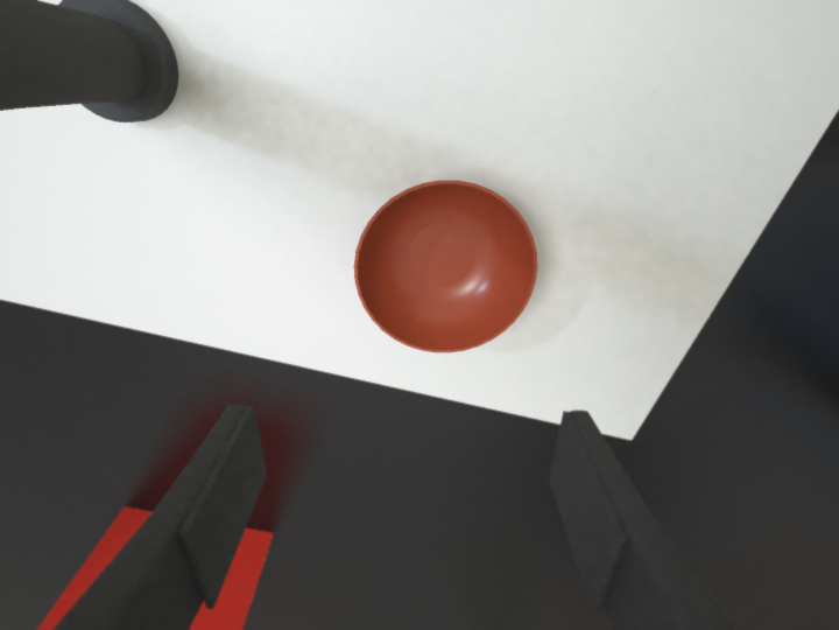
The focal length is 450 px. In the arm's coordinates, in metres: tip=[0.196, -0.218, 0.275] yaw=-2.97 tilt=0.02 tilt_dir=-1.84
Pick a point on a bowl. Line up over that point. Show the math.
Bowl: pixel (445, 266)
Where the gripper would land: (413, 197)
Offset right in the image ≈ 0.032 m
Offset up in the image ≈ -0.072 m
Image right, in the arm's axes = (cos(yaw), sin(yaw)) = (cos(-2.97), sin(-2.97)) = (-0.985, -0.171)
Image up, in the arm's axes = (-sin(yaw), cos(yaw)) = (0.171, -0.985)
Move = offset right · image right + offset up · image up = 0.032 · (-0.985, -0.171) + (-0.072) · (0.171, -0.985) = (-0.044, 0.065) m
Goal = tip + move = (0.196, -0.218) + (-0.044, 0.065) = (0.152, -0.153) m
Length of the move = √((-0.044)² + 0.065²) = 0.078 m
Lined up to begin with (within 0.02 m)? 0.078 ≥ 0.02, so no
